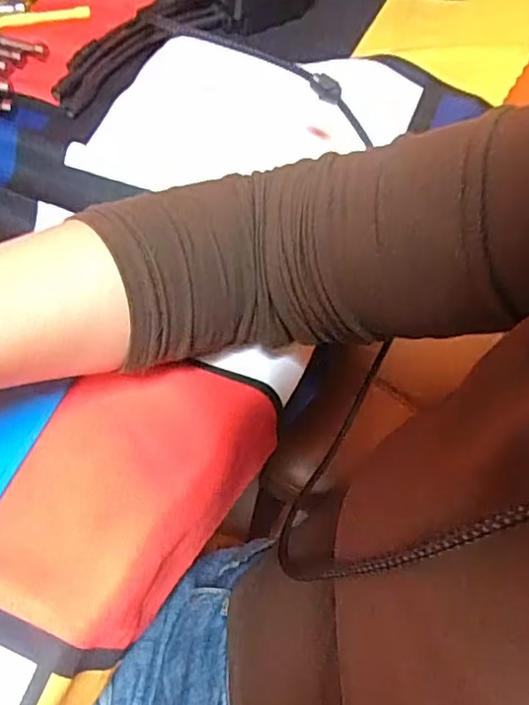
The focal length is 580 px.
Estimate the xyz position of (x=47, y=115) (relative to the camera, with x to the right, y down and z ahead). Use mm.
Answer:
(-160, -166, 433)

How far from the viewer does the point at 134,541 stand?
27.3 cm

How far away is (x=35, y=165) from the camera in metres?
0.400

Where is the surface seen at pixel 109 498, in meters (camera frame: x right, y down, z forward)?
(-0.080, 0.075, 0.279)

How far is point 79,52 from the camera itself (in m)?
0.469

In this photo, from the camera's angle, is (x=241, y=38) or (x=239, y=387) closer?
(x=239, y=387)

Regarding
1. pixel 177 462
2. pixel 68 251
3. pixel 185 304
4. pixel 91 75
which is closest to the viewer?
pixel 68 251

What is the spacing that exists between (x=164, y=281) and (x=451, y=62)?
366mm

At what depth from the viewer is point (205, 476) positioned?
302mm

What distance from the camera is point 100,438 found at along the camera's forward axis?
0.974 feet

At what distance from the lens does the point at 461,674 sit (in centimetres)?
17.7

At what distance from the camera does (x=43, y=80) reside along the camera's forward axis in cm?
46.2

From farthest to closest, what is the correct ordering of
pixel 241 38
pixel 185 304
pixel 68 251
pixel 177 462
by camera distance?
pixel 241 38
pixel 177 462
pixel 185 304
pixel 68 251

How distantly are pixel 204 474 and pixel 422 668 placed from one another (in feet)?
0.488

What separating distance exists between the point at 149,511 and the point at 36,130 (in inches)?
11.34

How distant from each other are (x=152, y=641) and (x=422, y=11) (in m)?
0.561

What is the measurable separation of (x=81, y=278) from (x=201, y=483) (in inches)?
4.87

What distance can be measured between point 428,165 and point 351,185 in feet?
0.107

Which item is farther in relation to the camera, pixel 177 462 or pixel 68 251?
pixel 177 462

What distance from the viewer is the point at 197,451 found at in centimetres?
30.7

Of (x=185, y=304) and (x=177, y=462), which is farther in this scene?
(x=177, y=462)

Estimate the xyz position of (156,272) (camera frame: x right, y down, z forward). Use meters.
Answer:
(-0.050, -0.033, 0.260)

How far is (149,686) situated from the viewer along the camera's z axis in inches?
13.95
